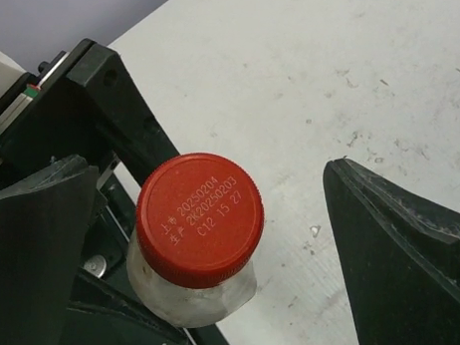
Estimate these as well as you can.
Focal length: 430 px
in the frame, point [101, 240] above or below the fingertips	Below.
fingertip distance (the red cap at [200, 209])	1.7 cm.
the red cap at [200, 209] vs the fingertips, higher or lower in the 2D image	Lower.
